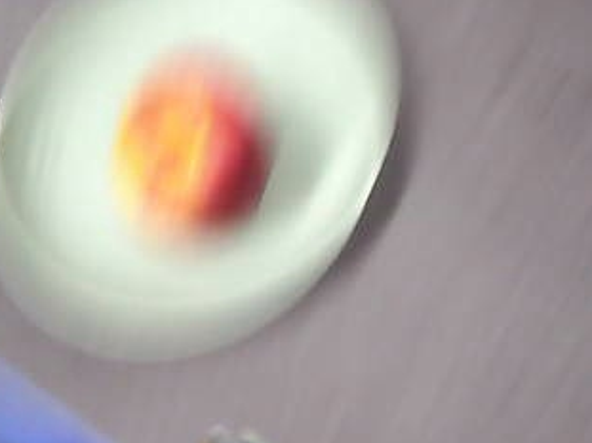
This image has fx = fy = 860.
(1) At what distance from the camera does pixel [193, 164] appear? Use meters. Digits only.
Solution: 0.374
(2) Tell me if pixel [332, 386] is nearer to the camera than 0.16 m.
Solution: No
(3) does pixel [284, 113] sit further than 0.71 m away from the lens
Solution: No
